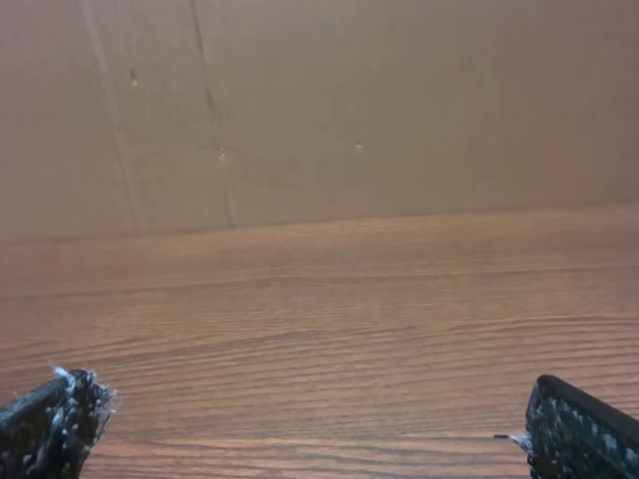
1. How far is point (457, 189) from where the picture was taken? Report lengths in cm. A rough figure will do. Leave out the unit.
62
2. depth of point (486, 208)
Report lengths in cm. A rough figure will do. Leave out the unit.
63
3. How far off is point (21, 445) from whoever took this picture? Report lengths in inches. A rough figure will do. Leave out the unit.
3
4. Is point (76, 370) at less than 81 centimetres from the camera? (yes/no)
yes
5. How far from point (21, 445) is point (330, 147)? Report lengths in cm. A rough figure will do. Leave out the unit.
56
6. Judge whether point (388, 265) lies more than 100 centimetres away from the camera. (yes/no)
no
